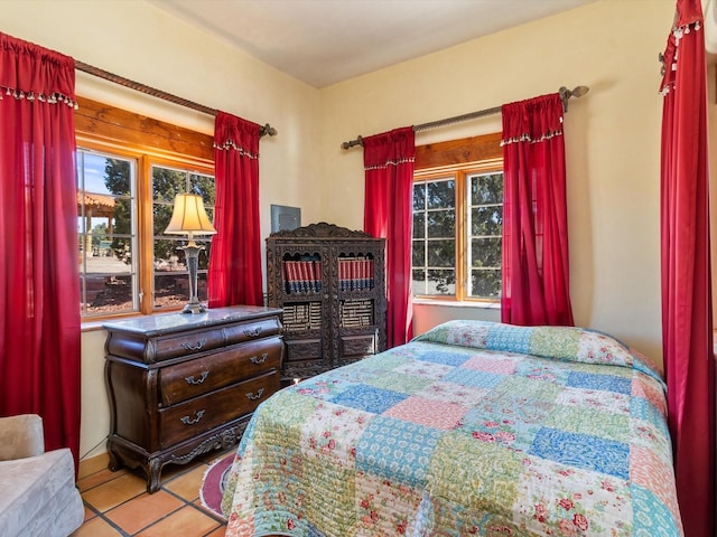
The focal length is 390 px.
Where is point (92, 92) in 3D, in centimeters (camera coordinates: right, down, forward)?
(-158, -105, 234)

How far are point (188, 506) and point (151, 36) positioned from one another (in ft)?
9.31

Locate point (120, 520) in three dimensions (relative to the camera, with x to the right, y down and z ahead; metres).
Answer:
(-1.13, 1.20, 1.87)

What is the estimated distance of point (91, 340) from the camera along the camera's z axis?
2.34 m

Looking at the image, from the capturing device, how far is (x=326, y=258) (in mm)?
3174

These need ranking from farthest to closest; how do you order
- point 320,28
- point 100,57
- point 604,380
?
point 320,28, point 100,57, point 604,380

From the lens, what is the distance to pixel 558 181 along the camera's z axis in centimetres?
264

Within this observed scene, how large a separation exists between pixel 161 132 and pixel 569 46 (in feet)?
9.37

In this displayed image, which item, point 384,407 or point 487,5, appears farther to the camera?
point 487,5

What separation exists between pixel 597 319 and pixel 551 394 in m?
1.25

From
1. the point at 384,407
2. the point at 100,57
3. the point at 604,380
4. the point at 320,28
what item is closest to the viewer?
the point at 384,407

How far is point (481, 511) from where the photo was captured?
3.55 ft

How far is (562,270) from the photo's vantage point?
262 centimetres

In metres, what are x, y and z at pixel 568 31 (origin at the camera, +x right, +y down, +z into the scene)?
(1.44, -1.63, 2.71)

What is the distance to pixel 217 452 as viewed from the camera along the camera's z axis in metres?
2.53

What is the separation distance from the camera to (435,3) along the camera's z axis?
260cm

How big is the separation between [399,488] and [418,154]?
9.01ft

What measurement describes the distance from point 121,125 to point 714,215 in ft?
11.6

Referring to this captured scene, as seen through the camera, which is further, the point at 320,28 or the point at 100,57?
the point at 320,28

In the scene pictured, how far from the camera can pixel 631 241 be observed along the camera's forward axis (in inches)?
99.8

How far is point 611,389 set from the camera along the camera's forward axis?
5.63 ft

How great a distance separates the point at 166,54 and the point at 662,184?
3147 mm

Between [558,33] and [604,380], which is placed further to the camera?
[558,33]
